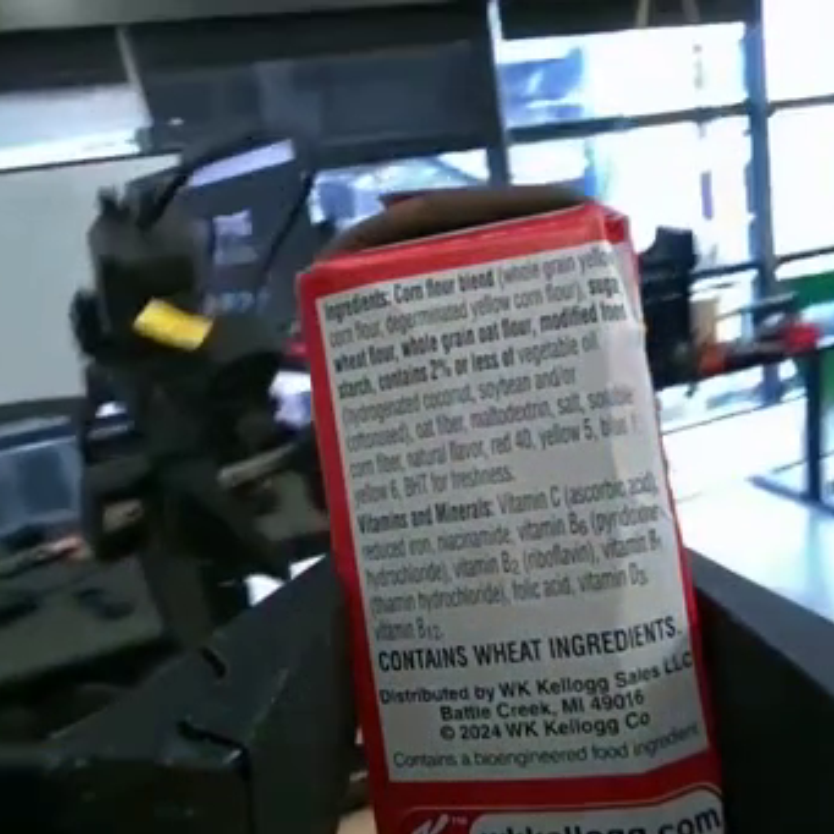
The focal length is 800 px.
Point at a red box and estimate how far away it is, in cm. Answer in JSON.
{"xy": [544, 778], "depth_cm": 8.3}
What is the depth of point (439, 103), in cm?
368.3
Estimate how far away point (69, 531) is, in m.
1.400
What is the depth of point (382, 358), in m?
0.087
